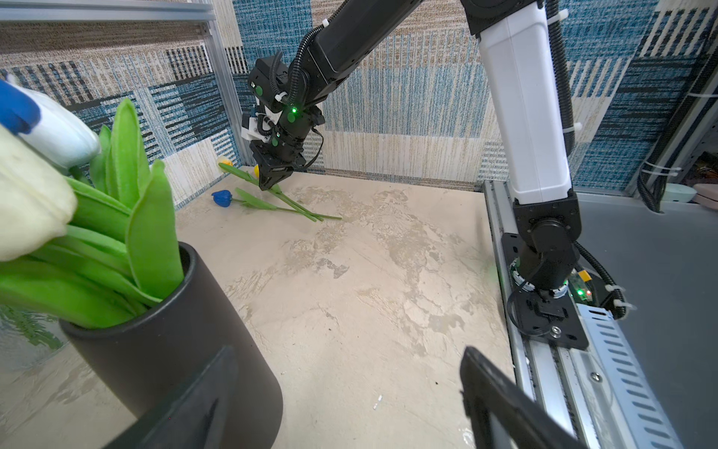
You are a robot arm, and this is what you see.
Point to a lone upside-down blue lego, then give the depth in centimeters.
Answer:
Not in frame.
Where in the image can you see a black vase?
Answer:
(175, 350)
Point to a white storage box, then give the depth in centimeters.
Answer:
No white storage box visible.
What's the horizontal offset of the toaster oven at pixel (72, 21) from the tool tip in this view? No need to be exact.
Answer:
Not in the image.
